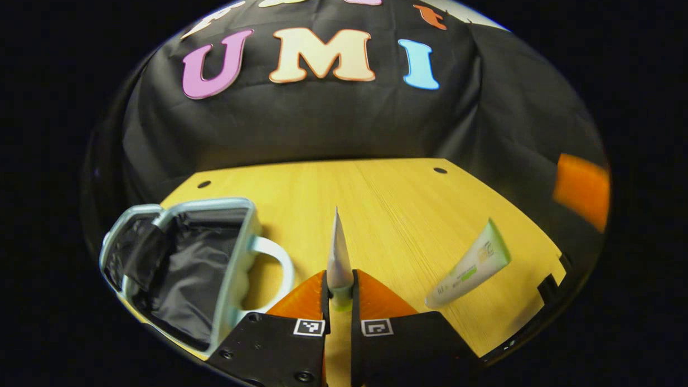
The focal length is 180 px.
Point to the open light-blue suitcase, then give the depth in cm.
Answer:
(232, 238), 25.9 cm

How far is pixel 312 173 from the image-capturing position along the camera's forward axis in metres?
0.543

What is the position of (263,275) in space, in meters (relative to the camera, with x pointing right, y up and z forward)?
(-0.117, -0.135, 0.214)

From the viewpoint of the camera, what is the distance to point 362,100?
52.5 cm

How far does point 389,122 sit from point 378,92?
0.135 meters

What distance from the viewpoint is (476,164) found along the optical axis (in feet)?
2.322

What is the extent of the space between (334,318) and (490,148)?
0.992m

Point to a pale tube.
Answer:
(338, 250)

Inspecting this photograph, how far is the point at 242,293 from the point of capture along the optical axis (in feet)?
0.545

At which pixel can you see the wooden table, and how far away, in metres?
(388,194), 0.436 metres

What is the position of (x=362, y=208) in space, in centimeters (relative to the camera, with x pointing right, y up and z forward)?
(3.9, -3.6, 38.5)

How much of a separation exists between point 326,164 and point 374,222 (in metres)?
0.337

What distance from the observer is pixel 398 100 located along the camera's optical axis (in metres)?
0.543

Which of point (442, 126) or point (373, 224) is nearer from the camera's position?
point (373, 224)

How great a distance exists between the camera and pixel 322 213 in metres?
0.365

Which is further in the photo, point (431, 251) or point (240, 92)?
point (240, 92)

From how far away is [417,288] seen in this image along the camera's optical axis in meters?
0.207

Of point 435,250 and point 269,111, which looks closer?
point 435,250

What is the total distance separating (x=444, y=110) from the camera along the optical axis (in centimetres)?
58.6

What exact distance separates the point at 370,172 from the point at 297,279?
1.375 ft
